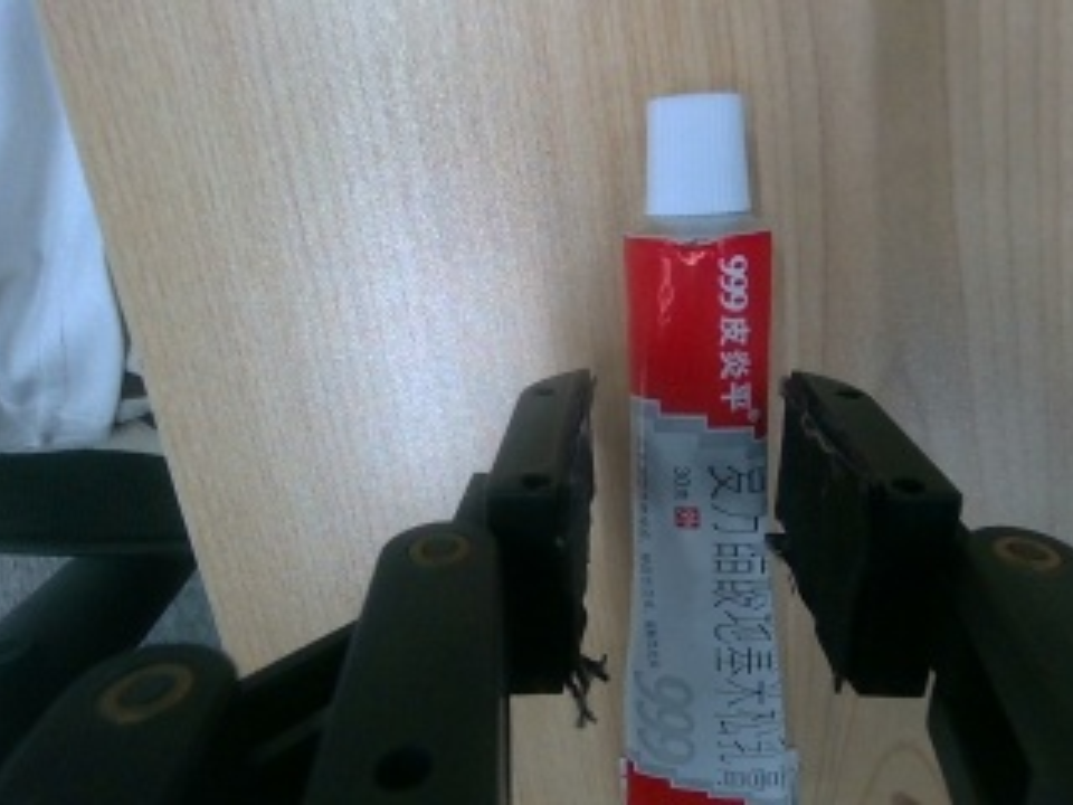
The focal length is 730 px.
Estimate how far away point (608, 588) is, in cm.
13.4
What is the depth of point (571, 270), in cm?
11.9
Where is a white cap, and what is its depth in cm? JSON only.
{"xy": [699, 176], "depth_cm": 8.4}
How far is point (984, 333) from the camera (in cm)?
12.1
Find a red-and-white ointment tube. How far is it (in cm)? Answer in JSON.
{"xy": [709, 746], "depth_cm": 10.2}
